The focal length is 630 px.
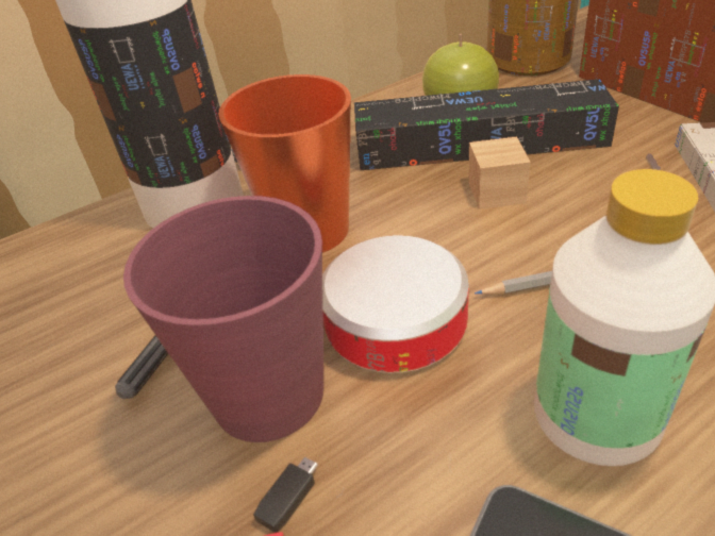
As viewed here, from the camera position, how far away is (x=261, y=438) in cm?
32.0

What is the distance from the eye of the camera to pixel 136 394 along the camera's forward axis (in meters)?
0.35

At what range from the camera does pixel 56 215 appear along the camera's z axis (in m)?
0.66

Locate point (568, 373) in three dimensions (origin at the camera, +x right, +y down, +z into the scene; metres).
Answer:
(0.091, 0.046, 0.268)

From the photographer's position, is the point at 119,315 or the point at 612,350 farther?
the point at 119,315

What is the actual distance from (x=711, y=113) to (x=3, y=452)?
54.5 centimetres

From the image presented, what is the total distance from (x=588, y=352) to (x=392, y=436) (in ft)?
0.37

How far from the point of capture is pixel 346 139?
38.8 cm

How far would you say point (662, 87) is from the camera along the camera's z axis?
523 mm

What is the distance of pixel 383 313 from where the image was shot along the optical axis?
334 mm

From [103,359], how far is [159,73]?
17.5 centimetres

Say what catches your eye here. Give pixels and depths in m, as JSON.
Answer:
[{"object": "cup", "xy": [230, 275], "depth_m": 0.331}, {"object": "can", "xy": [395, 303], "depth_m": 0.338}, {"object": "bottle", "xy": [624, 322], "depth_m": 0.233}]

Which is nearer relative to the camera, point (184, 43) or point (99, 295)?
point (184, 43)

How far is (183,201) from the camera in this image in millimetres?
446

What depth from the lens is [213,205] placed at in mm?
309

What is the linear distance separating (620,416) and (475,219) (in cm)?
20.4

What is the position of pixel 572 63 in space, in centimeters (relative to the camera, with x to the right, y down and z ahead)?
(21.3, -20.3, 61.3)
